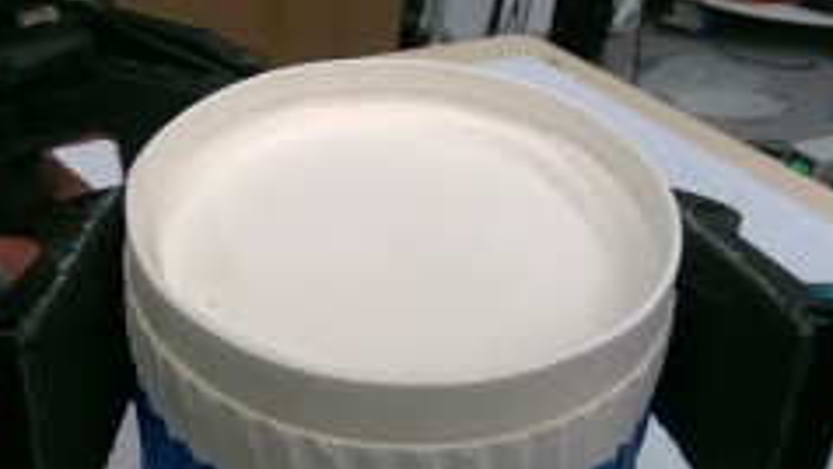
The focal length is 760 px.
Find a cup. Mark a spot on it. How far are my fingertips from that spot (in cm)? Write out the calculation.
Where the fingertips would meet: pixel (379, 322), depth ≈ 11.2 cm
Cup: pixel (404, 225), depth ≈ 8.5 cm
Ahead = object depth - fingertip depth = 8.5 - 11.2 = -2.7 cm
Right of the fingertips ≈ 0.1 cm
Down from the fingertips ≈ -1.2 cm
Distance = √(ahead² + right² + down²) = √((-2.7)² + 0.1² + (-1.2)²) = 3.0 cm
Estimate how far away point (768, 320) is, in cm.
7.5
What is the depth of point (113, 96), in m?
0.211
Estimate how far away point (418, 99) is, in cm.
10.5
